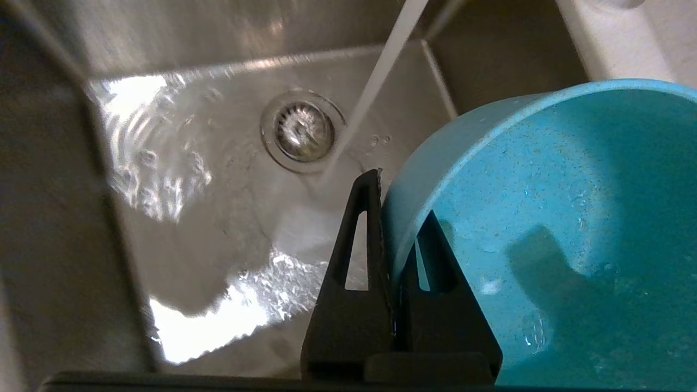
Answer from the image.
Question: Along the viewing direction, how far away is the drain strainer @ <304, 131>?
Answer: 46.0 cm.

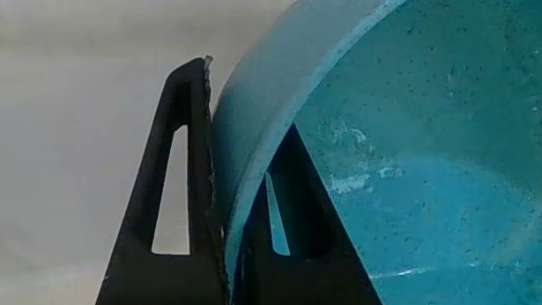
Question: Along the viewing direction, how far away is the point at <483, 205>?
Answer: 17.5 cm.

